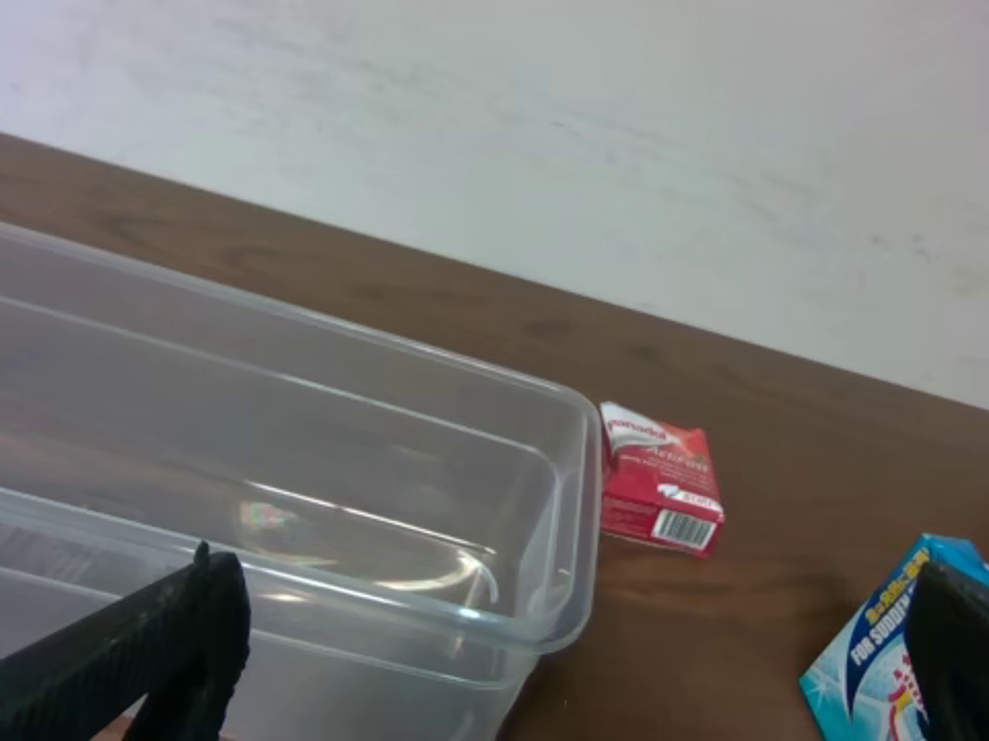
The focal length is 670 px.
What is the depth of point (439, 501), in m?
0.307
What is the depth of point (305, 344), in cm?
27.0
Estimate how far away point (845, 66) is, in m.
0.520
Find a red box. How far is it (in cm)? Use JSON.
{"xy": [658, 478], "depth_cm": 36.2}
